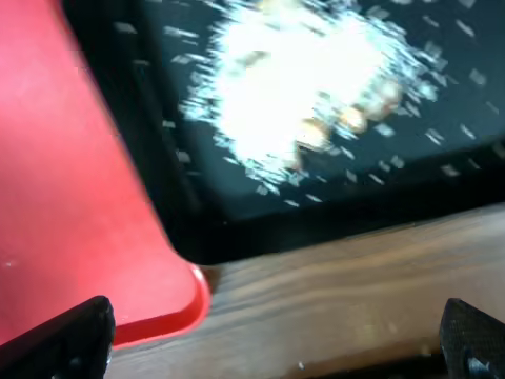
How far is the plain brown expanse from where the fingertips are (cm)? Number only.
Answer: 21.0
